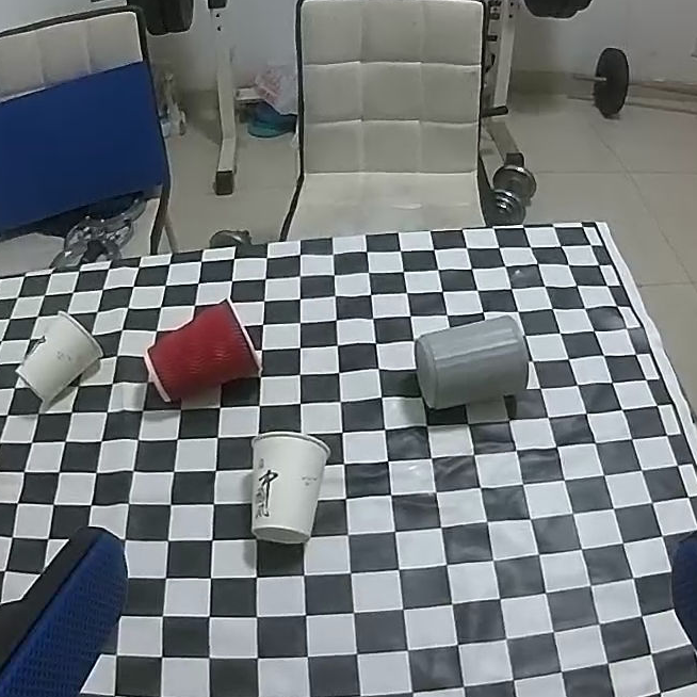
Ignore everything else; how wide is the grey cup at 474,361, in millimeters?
About 81mm.
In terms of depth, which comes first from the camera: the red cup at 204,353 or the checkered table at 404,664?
The checkered table.
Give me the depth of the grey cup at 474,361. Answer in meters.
About 0.664m.
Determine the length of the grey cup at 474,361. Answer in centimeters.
About 11.8cm.
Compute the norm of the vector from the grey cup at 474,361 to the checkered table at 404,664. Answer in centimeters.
About 30.4cm.
